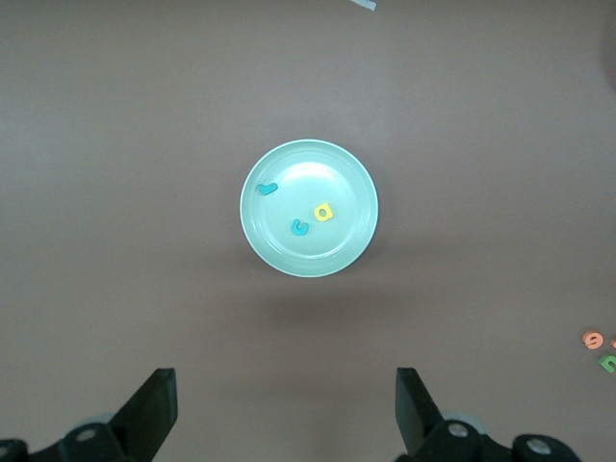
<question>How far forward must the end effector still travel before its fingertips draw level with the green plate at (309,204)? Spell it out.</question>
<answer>forty centimetres</answer>
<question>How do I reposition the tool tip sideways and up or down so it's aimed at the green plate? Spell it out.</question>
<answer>right: one centimetre; up: seven centimetres</answer>
